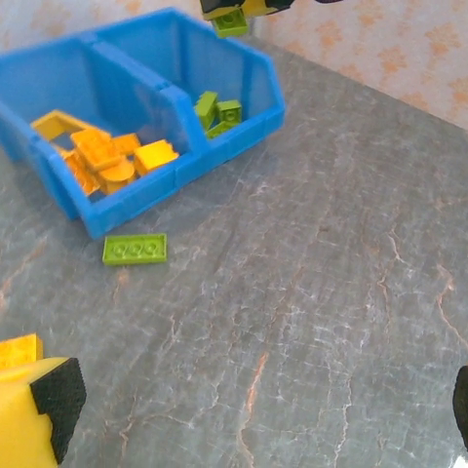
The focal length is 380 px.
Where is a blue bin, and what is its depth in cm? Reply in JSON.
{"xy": [134, 75], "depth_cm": 44.1}
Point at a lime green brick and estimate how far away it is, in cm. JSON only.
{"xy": [228, 24], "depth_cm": 37.2}
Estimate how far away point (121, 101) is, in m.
0.499
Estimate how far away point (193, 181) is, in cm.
49.8
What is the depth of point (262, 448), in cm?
31.0
